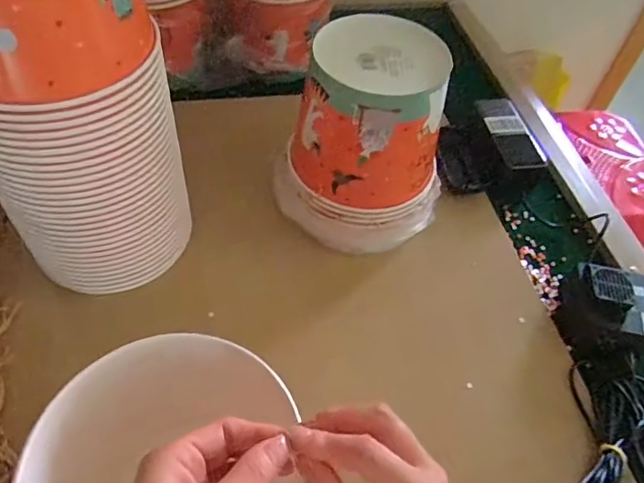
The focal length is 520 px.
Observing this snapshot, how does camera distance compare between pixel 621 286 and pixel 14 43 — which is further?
pixel 621 286

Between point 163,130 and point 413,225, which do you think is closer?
point 163,130

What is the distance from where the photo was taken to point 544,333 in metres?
0.534

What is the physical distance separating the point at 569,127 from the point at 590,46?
500 millimetres

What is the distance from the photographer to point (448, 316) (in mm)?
582

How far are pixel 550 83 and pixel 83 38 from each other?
117.4cm

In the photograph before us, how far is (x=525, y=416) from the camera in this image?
0.510 meters

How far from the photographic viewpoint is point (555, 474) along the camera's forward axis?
1.579 ft

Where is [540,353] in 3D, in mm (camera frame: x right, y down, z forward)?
(217, 111, 523)

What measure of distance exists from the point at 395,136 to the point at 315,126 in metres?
0.079

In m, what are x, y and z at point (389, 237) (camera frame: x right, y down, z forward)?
(0.074, -0.004, 0.576)

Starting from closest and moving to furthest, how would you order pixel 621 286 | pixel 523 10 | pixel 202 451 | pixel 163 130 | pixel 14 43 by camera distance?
pixel 202 451, pixel 14 43, pixel 163 130, pixel 621 286, pixel 523 10

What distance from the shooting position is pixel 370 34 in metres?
0.503

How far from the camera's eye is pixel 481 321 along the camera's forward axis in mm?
561

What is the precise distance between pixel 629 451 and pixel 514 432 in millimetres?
96

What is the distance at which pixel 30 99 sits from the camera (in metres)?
0.338

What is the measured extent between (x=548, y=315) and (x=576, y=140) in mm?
571

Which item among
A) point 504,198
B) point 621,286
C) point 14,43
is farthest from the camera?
point 504,198

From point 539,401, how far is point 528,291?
116mm

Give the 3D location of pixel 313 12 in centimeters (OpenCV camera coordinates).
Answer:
(-1.2, -31.3, 70.9)

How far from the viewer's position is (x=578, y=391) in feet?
1.625

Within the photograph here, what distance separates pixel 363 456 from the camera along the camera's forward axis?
0.271 m

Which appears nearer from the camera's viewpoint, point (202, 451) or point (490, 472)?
point (202, 451)
